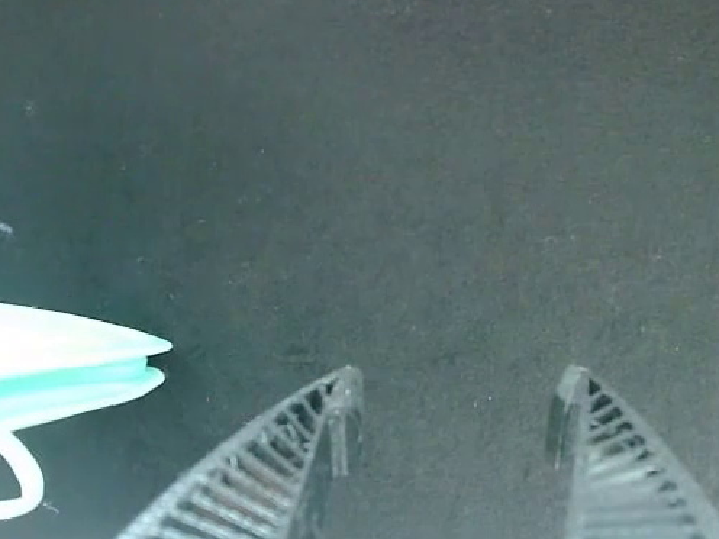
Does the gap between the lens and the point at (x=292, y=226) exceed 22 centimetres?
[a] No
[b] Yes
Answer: b
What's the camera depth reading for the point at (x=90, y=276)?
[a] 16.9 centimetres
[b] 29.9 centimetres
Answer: b
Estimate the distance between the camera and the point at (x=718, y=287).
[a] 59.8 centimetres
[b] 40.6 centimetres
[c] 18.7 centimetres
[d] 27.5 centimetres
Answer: d
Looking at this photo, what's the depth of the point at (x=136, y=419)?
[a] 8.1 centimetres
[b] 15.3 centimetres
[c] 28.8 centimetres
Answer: c
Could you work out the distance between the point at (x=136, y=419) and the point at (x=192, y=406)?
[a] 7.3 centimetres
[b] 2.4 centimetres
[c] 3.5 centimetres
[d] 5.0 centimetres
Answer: b
